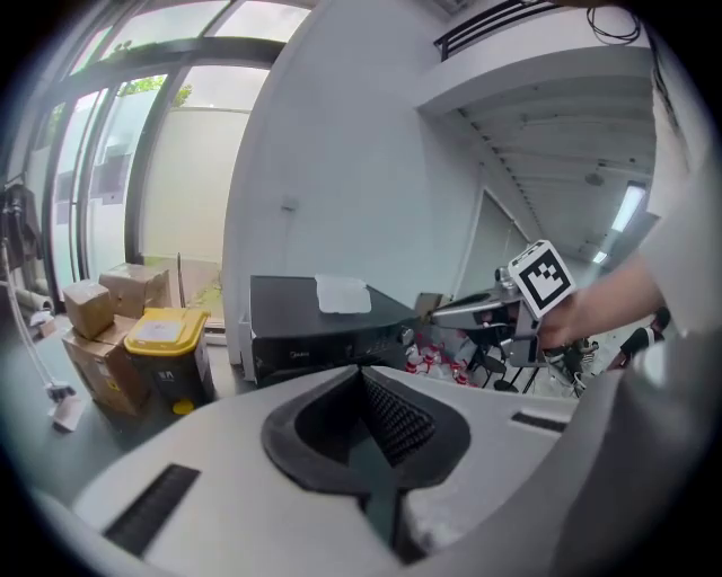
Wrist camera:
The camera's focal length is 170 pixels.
### Straight-line distance, the spot at [302, 193] to the spot at [296, 193]? (in cm) Use a full sentence.
The spot at [296, 193] lies at a distance from the spot at [302, 193] of about 4.4 cm.

### I need to know which is nearer the camera, the machine located at [322, 331] or the spot at [396, 340]. Use a full sentence.
When the machine located at [322, 331] and the spot at [396, 340] are compared by distance to the camera, the closer is the machine located at [322, 331].

